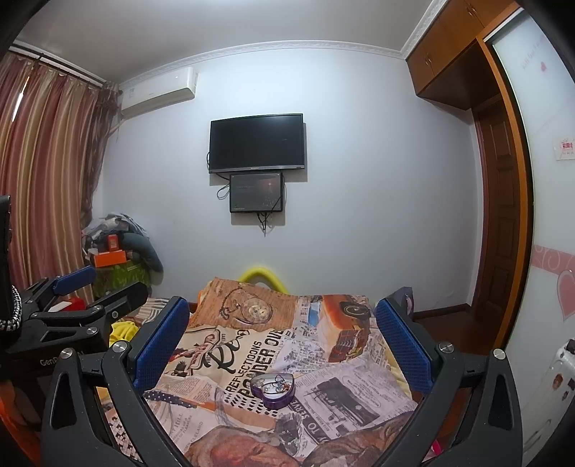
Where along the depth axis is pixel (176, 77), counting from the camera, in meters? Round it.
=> roughly 1.45 meters
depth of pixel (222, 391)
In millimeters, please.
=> roughly 396 millimeters
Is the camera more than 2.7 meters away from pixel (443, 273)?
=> no
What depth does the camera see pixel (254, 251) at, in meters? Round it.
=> roughly 1.71 meters
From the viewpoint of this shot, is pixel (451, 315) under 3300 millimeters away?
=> yes
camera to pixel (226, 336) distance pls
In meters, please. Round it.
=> roughly 0.70 meters
